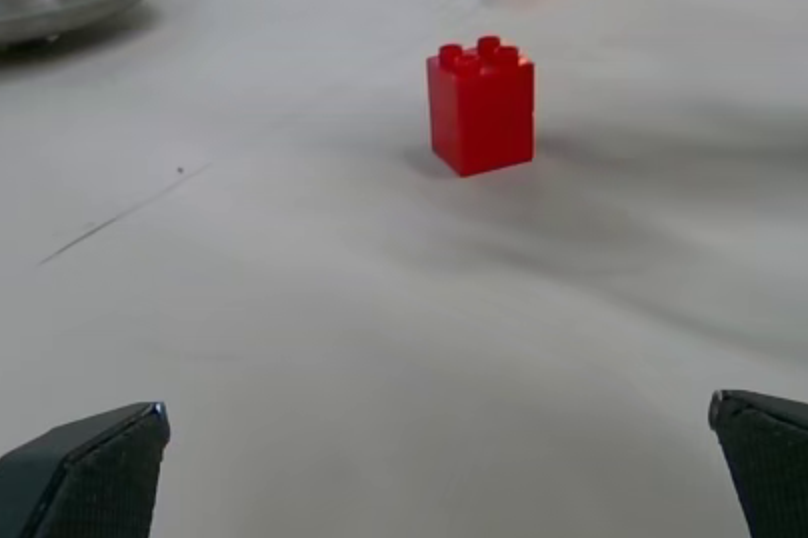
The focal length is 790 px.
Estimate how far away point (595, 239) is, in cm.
24.3
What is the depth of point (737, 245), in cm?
23.0
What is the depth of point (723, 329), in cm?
20.0
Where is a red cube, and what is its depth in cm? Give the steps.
Position in the image: (481, 103)
Edge pixels: (478, 38), (487, 173)
Apparent span = √((487 − 478)² + (173 − 38)²) = 135 px
Actual span ≈ 4.7 cm
Depth = focal length × actual span / apparent span = 790 × 4.7 / 135 = 27.5 cm
